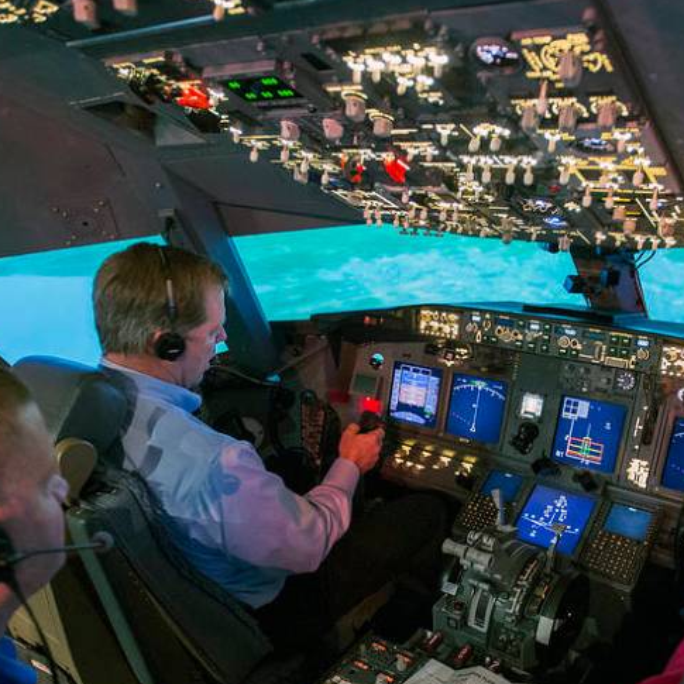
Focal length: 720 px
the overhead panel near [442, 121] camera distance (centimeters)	88.7
